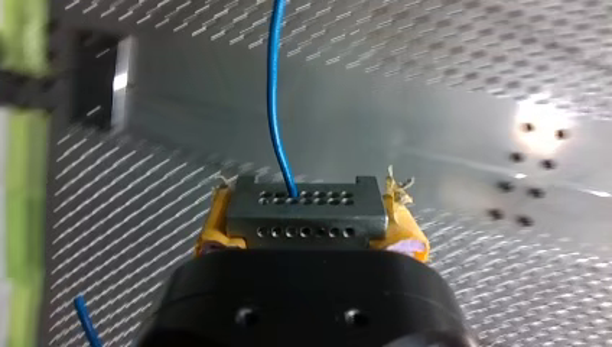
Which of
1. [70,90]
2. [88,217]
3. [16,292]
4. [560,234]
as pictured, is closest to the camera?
[560,234]

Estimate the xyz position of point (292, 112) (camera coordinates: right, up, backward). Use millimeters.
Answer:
(-13, 68, -447)

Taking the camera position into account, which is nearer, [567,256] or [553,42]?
[553,42]

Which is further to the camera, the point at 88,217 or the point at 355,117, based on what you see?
the point at 88,217

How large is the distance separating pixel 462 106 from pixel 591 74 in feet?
0.376

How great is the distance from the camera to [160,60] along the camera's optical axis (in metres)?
0.453

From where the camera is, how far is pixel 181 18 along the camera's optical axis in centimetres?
43.8

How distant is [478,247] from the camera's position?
1.491 ft

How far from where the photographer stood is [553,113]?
1.346 ft

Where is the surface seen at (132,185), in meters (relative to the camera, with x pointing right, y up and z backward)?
(-0.197, -0.009, -0.494)

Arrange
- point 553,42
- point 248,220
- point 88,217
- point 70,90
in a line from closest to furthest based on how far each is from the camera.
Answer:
point 248,220, point 553,42, point 70,90, point 88,217

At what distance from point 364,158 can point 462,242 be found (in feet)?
0.447

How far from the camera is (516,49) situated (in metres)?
0.401

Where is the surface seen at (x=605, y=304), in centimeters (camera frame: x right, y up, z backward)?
(31.4, -13.2, -45.1)

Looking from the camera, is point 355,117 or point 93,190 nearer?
point 355,117

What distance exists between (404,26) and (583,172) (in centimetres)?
22.3

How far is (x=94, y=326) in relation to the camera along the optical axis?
0.552 m

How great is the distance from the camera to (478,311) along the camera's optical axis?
47.3 cm

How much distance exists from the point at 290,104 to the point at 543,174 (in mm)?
259

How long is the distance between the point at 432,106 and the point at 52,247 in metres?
0.473

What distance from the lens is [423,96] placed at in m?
0.424

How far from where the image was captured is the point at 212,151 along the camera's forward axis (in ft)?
1.544

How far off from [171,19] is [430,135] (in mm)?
287
